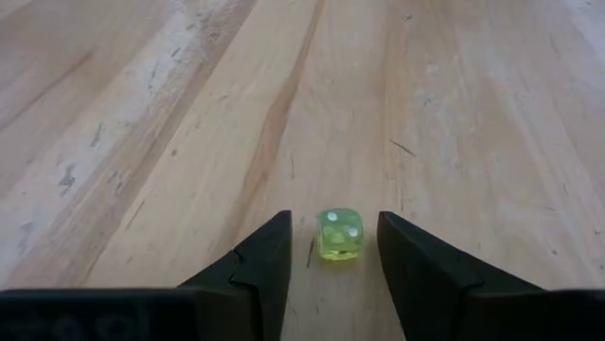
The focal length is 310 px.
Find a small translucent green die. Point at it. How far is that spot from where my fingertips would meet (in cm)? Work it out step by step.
Where the fingertips would meet: at (333, 224), depth ≈ 10.9 cm
Small translucent green die: at (339, 235), depth ≈ 10.1 cm
Ahead = object depth - fingertip depth = 10.1 - 10.9 = -0.8 cm
Right of the fingertips ≈ 0.1 cm
Down from the fingertips ≈ 0.2 cm
Total distance = √(ahead² + right² + down²) = √((-0.8)² + 0.1² + 0.2²) = 0.8 cm
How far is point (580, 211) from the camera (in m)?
0.125
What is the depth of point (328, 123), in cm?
14.6
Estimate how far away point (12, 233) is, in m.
0.104
